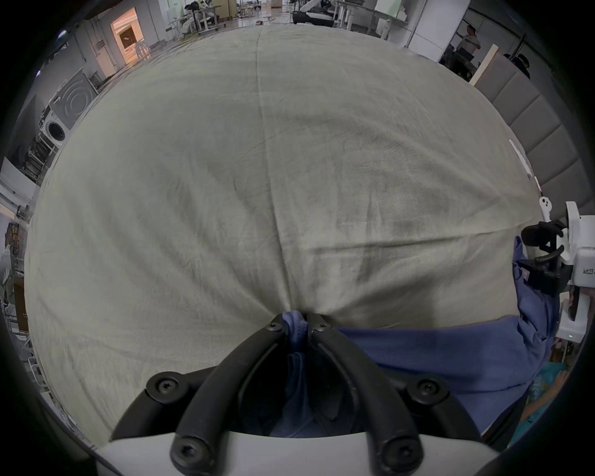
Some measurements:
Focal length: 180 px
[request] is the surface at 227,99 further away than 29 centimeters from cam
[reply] no
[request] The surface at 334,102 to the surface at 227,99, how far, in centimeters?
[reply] 10.3 centimeters
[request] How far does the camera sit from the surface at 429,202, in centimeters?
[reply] 11.1 centimeters
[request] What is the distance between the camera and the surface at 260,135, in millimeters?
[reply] 114 millimeters
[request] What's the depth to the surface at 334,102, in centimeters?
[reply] 13.2 centimeters
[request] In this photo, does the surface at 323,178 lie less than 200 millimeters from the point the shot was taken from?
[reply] yes
